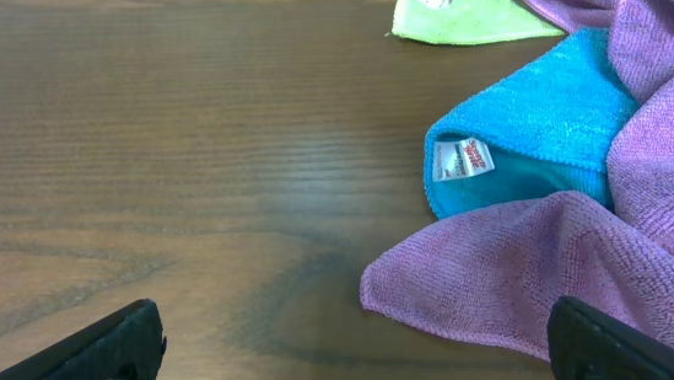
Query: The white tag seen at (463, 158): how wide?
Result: Around 0.019 meters.
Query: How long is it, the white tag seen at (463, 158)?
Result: Around 0.028 meters.
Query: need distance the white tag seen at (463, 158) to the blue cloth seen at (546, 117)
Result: Around 0.047 meters.
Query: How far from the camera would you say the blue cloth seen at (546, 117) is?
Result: Around 0.201 meters.
